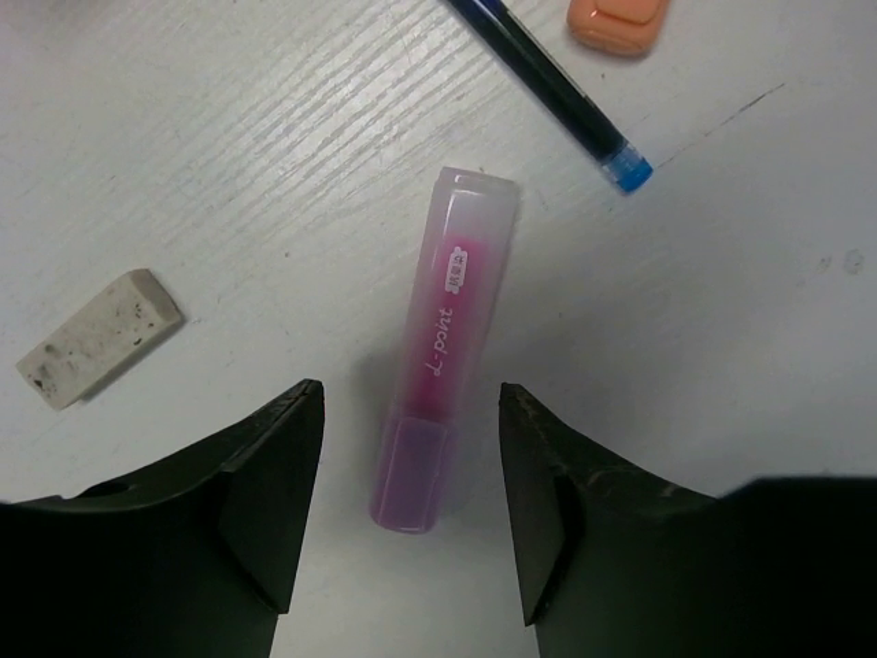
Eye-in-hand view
Query: Suppose a grasp at the current spot misses the eraser. Seen from the camera, which side of the empty grasp is the eraser on, right or left? Format: JSON
Result: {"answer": "left"}
Query: Would taping a card over the right half of the image leave the eraser mostly uncovered? Format: JSON
Result: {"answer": "yes"}
